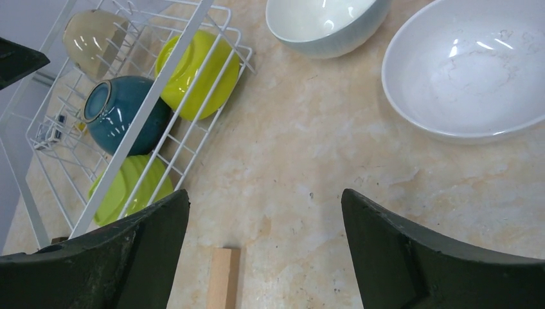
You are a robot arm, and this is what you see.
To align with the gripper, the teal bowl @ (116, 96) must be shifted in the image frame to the right.
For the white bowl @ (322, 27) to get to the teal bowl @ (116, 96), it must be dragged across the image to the left.
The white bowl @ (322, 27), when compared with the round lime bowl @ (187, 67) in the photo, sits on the right.
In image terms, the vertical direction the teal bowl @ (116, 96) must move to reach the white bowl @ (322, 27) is up.
